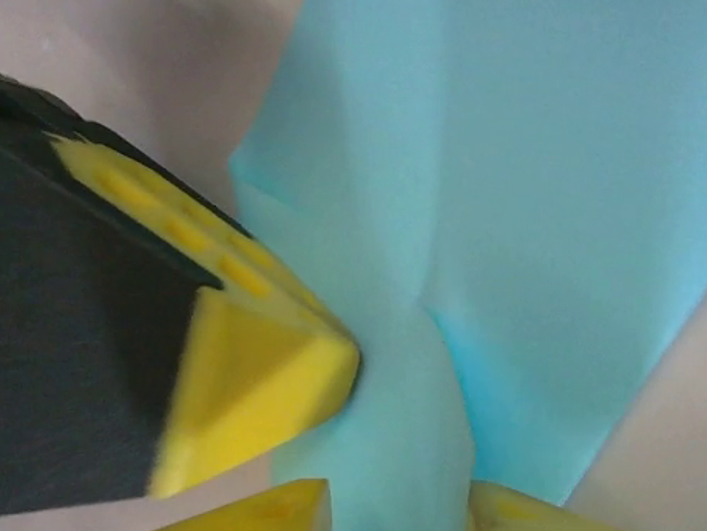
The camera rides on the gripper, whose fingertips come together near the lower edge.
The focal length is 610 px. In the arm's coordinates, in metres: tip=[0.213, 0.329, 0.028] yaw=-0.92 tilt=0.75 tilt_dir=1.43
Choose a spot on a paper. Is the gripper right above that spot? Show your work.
Paper: at (524, 130)
Spot straight below the gripper: (447, 483)
Gap right in the image ~ 0.015 m
Gap up in the image ~ 0.060 m
Image right, in the arm's axes = (cos(yaw), sin(yaw)) = (cos(-0.92), sin(-0.92)) = (0.606, -0.796)
Image up, in the arm's axes = (-sin(yaw), cos(yaw)) = (0.796, 0.606)
Move = gap right * image right + gap up * image up = 0.015 * (0.606, -0.796) + 0.060 * (0.796, 0.606) = (0.057, 0.024) m
New position = tip + move = (0.213, 0.329) + (0.057, 0.024) = (0.270, 0.353) m
Distance to move = sqrt(0.057**2 + 0.024**2) = 0.062 m
Lined up (within 0.02 m)? 0.062 >= 0.02, so no
